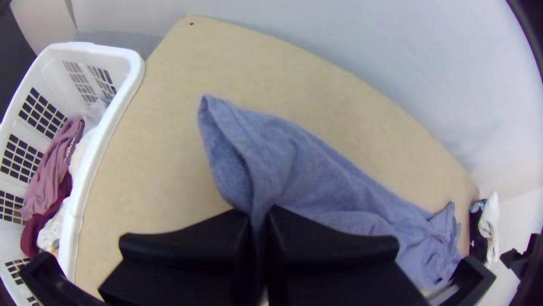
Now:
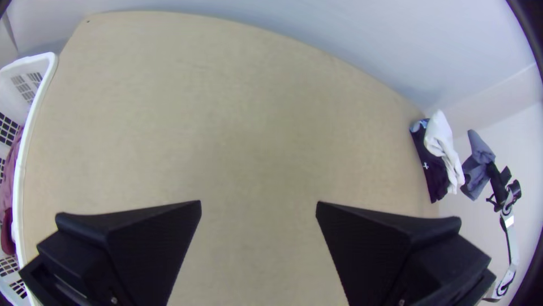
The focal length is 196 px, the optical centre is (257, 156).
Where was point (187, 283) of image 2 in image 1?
out of view
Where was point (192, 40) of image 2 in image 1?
[339, 104]
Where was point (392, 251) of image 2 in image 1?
on the gripper
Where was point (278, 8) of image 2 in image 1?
[410, 83]
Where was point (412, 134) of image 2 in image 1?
[470, 214]
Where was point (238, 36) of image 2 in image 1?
[377, 108]
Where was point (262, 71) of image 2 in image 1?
[396, 158]
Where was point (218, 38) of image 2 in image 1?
[361, 107]
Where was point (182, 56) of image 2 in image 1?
[333, 126]
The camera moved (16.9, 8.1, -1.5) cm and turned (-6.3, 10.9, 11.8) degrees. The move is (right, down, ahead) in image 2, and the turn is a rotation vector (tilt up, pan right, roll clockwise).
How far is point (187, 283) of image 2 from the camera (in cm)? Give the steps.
In image 1: out of view, so can't triangulate
Depth by eye ≈ 20.9 cm
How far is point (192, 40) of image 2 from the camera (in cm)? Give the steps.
In image 1: (339, 104)
Lens distortion: too large to triangulate
Depth by eye ≈ 29.4 cm
